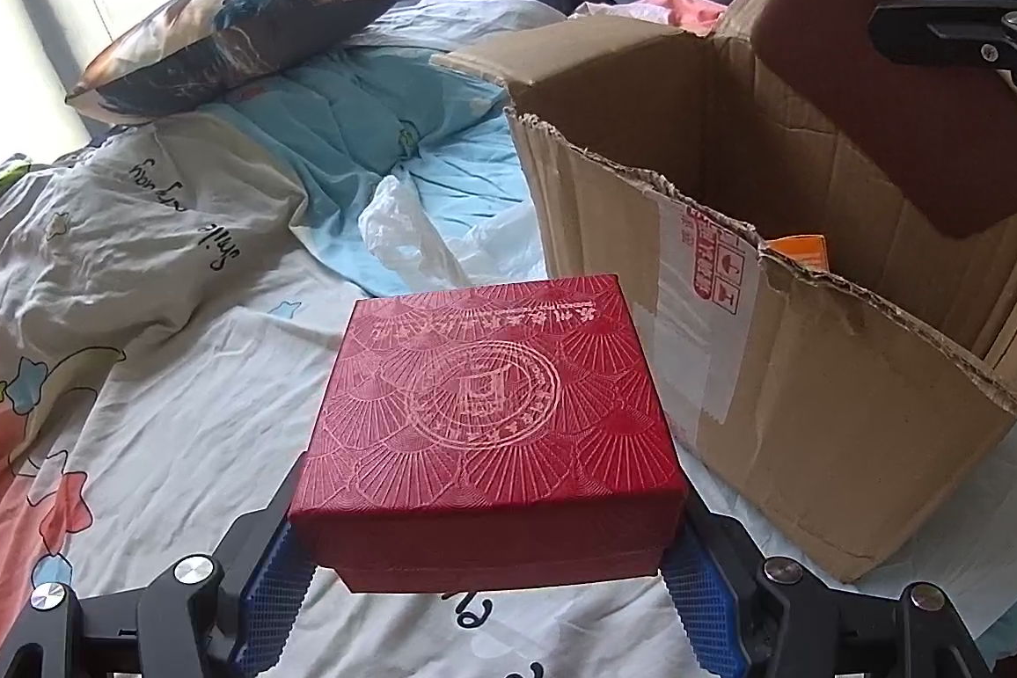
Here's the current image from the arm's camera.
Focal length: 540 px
[request] Real size question: the red box @ (x=490, y=437) or the dark patterned pillow @ (x=226, y=32), which is bigger?
[reply] The dark patterned pillow
[request] To get to the dark patterned pillow @ (x=226, y=32), which way along the depth axis does the cardboard box @ (x=847, y=394) move, closer to the camera or farther from it?
[reply] Farther
[request] Would carrying the dark patterned pillow @ (x=226, y=32) to the red box @ (x=490, y=437) move it farther from the camera or closer to the camera?
[reply] Closer
